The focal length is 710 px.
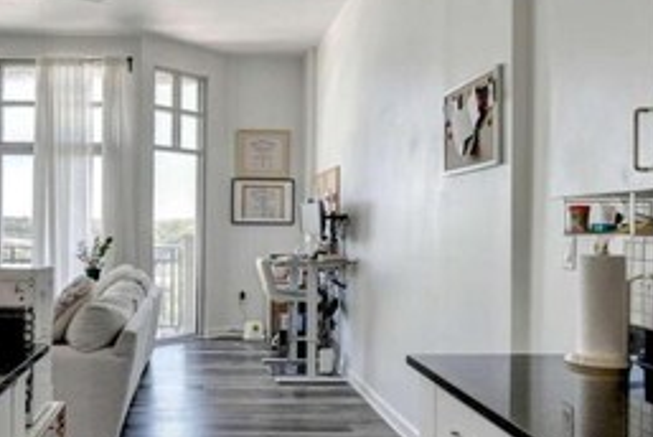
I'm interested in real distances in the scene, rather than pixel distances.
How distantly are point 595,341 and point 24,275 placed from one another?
1536mm

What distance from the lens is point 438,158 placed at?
147 inches

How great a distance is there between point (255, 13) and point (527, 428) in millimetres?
5204

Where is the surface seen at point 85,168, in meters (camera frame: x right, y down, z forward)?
(-2.33, -0.48, 6.45)

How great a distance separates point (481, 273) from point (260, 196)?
4651mm

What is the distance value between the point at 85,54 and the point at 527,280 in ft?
16.8

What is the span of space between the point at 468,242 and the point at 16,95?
5.07 m

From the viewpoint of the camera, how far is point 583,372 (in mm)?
2005

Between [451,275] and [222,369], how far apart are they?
2.86 meters

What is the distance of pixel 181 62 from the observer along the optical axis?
22.9ft

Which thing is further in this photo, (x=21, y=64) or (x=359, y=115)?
(x=21, y=64)

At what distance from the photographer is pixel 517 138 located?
285cm

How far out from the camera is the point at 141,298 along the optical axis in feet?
15.6

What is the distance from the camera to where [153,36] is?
6.60 meters

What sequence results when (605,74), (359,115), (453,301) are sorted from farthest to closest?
(359,115) → (453,301) → (605,74)

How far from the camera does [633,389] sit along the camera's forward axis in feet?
5.98

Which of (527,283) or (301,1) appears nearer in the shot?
(527,283)

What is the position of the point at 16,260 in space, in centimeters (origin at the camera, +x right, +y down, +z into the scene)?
(-310, 42, 658)

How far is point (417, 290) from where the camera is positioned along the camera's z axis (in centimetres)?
410

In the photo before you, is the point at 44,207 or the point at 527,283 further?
the point at 44,207

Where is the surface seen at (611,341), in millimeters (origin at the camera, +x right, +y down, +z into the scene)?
(707, 321, 2034)

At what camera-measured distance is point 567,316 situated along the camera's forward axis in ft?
8.37

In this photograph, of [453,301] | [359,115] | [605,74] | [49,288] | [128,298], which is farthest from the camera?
[359,115]
